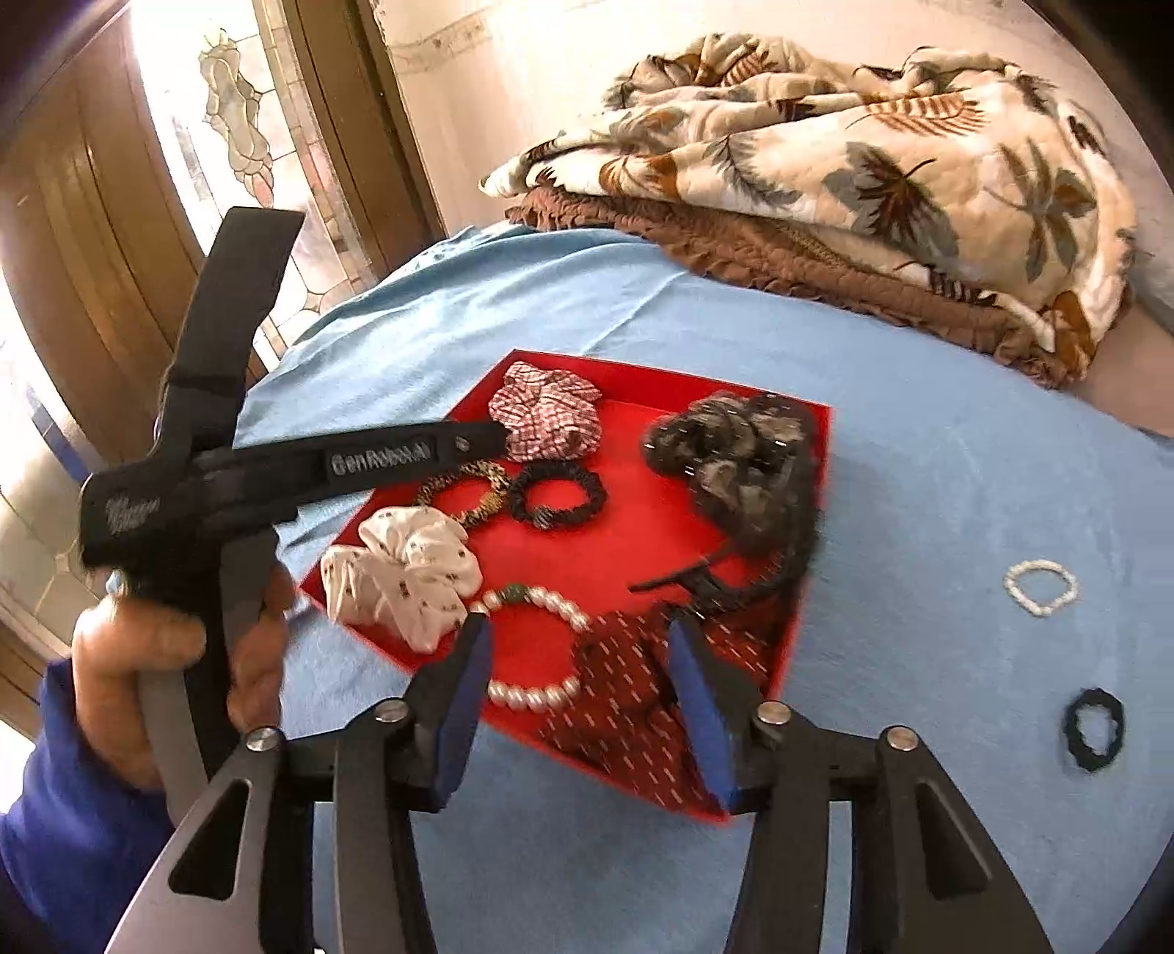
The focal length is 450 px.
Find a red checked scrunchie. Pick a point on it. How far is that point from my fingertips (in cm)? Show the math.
Where the fingertips would meet: pixel (583, 632), depth ≈ 12.9 cm
Red checked scrunchie: pixel (548, 412), depth ≈ 27.2 cm
Forward = object depth - fingertip depth = 27.2 - 12.9 = 14.3 cm
Right of the fingertips ≈ -2.0 cm
Down from the fingertips ≈ -9.5 cm
Distance = √(forward² + right² + down²) = √(14.3² + (-2.0)² + (-9.5)²) = 17.3 cm
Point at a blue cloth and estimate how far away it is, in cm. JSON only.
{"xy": [963, 472], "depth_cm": 23.0}
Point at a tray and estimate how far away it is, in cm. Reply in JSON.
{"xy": [650, 531], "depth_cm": 24.3}
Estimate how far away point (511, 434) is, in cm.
27.3
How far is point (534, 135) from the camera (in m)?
0.755
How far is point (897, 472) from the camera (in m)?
0.242
